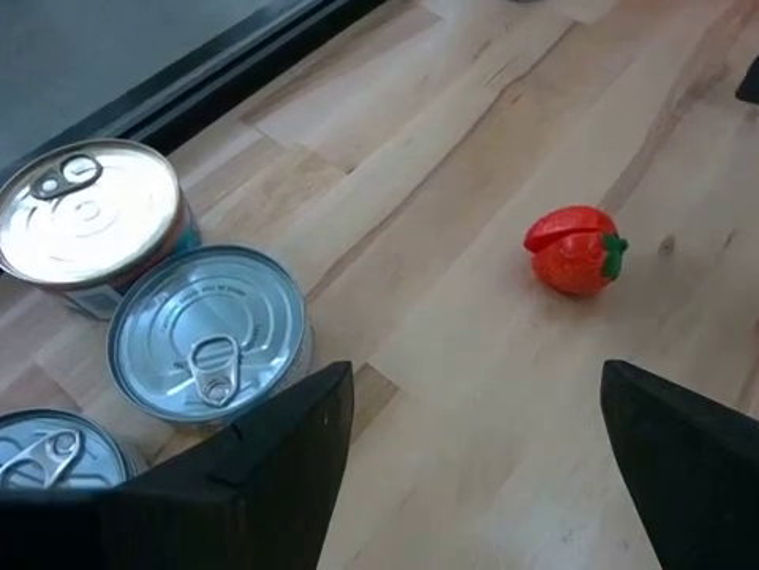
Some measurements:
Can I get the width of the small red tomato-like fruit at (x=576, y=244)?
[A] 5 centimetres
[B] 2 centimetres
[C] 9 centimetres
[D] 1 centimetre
[A]

